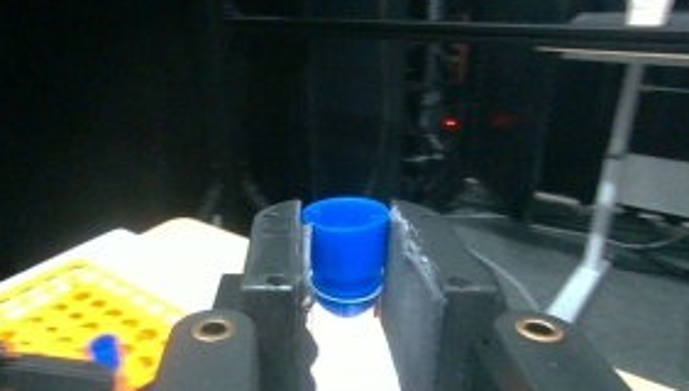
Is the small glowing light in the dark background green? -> No, it's red.
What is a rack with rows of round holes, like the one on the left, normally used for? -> It is normally used to hold tubes upright.
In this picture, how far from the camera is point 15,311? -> 1.3 ft
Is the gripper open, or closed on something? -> Closed on something
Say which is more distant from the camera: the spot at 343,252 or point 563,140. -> point 563,140
